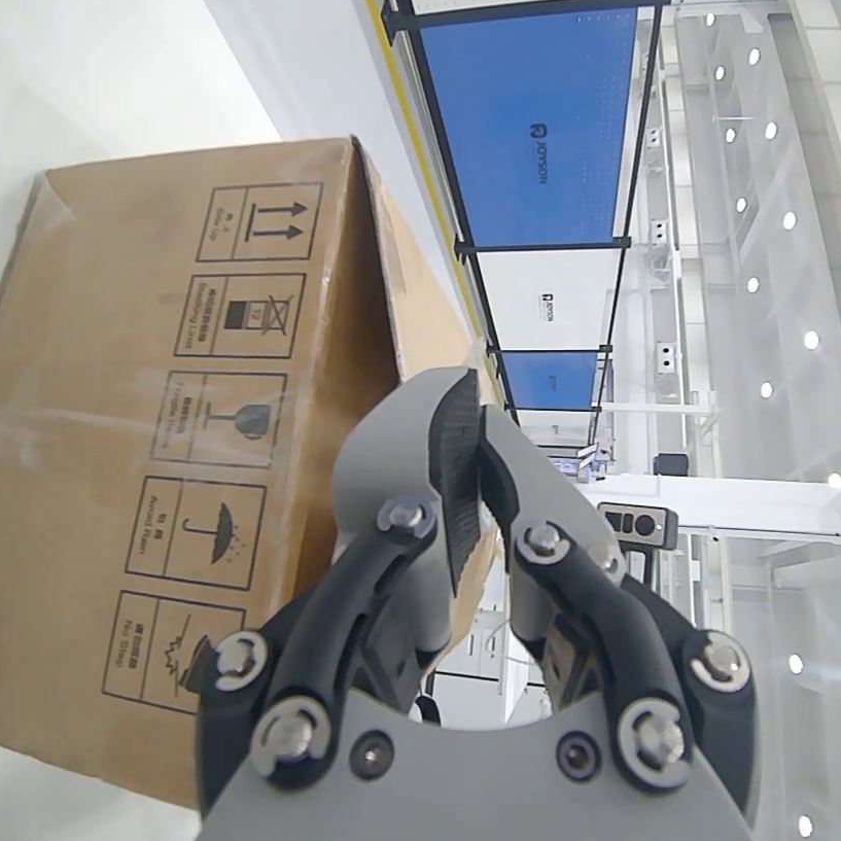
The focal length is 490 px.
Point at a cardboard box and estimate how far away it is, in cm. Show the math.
Pixel: (197, 327)
Edges: (77, 771), (303, 143)
Size in the image = √((303 − 77)² + (771 − 143)²) = 667 px
Real size ≈ 23.6 cm
Distance = focal length × real size / size in the image = 490 × 23.6 / 667 = 17.3 cm
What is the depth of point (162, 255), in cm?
19.2
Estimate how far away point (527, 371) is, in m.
4.737
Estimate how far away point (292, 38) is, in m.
1.437
